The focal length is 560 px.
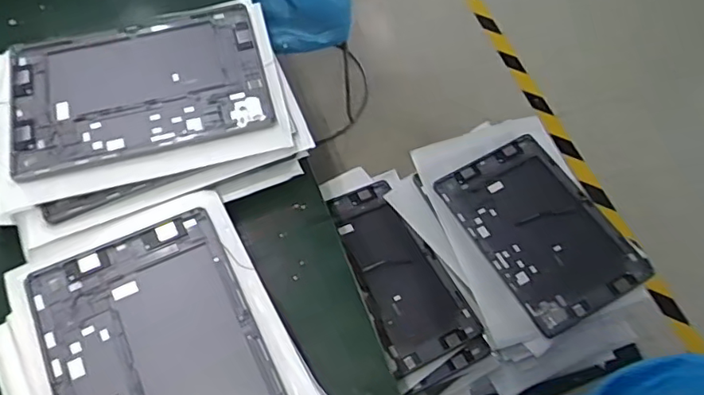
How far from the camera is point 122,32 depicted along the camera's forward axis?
1.999 ft

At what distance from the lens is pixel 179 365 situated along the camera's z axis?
471mm

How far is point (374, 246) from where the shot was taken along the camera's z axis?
2.450 feet

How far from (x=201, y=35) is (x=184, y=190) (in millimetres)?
183

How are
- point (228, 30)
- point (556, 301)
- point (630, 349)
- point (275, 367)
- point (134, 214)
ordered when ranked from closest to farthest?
point (275, 367)
point (134, 214)
point (228, 30)
point (556, 301)
point (630, 349)

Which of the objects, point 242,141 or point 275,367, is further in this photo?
point 242,141

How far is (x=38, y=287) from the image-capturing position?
0.489 metres

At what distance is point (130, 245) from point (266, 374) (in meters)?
0.176

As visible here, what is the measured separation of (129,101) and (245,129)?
12.7cm

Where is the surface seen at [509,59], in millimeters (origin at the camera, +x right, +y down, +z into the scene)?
(441, -387, 1567)

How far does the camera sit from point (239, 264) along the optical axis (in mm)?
513

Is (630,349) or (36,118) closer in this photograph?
(36,118)

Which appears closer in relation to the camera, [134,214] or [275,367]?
[275,367]

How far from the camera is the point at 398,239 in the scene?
755mm

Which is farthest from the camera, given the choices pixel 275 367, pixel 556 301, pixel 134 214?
pixel 556 301

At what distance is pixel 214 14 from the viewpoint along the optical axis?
622 millimetres

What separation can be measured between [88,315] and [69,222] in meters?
0.099

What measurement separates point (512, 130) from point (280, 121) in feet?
1.305

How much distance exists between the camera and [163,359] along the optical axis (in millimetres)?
472

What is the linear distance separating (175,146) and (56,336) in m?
0.200

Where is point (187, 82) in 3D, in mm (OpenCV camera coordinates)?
(-173, -121, 587)

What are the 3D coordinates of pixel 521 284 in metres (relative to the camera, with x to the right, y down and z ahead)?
(0.213, 0.110, 0.703)

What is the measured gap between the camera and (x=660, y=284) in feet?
4.297
